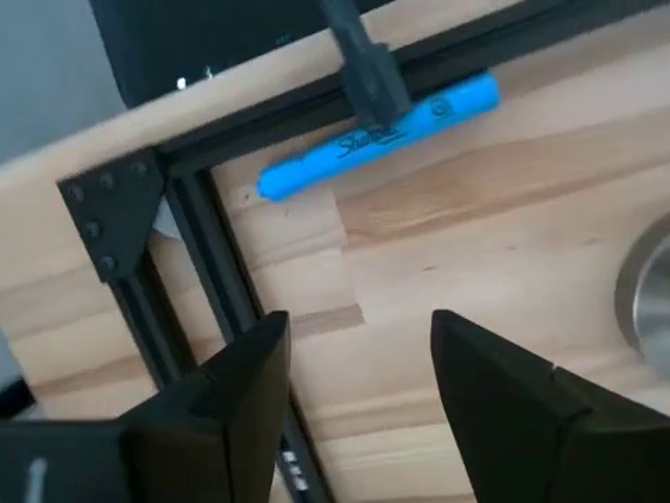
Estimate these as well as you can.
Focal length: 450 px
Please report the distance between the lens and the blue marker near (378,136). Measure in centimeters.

20.6 cm or so.

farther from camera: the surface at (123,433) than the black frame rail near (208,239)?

Nope.

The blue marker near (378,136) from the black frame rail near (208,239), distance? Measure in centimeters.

10.1 cm or so.

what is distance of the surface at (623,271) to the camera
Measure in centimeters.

Roughly 22.1 cm.

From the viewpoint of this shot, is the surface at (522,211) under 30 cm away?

Yep.

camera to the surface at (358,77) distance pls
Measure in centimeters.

19.3 cm from the camera.

